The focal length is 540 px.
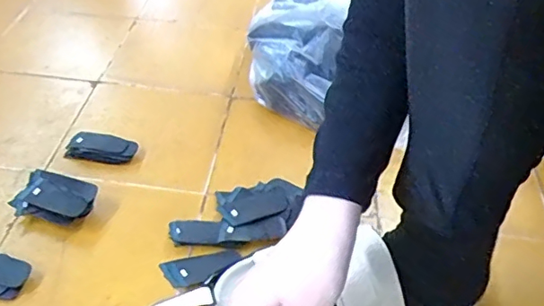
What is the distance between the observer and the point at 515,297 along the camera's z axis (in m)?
0.560

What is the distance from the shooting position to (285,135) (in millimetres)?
712

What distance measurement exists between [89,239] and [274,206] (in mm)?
203

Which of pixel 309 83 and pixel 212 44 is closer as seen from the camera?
pixel 309 83

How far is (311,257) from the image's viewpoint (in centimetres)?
35.1

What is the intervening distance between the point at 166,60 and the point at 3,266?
0.431m

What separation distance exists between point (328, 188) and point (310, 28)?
0.431 metres

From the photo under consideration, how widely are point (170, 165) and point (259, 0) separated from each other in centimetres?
46.6

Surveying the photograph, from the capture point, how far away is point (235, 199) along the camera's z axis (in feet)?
1.985

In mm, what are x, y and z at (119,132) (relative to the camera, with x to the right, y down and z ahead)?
(-196, -27, 686)

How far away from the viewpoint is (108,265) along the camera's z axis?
0.541 metres

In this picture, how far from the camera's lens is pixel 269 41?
0.764 metres

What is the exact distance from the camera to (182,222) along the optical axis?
58.2 cm

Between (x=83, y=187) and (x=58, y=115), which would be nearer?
(x=83, y=187)

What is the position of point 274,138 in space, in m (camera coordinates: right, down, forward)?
(0.002, -0.018, 0.707)

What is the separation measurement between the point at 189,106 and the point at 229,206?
8.34 inches

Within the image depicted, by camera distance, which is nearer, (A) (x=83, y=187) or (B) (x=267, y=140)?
(A) (x=83, y=187)

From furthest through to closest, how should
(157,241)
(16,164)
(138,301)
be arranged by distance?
(16,164) → (157,241) → (138,301)

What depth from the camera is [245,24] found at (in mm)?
932

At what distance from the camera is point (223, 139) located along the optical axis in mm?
705

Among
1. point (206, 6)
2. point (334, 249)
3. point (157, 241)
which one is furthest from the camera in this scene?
point (206, 6)

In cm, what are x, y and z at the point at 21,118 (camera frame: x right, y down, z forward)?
(-33.7, -4.6, 70.9)

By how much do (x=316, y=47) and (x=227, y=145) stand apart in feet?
0.595
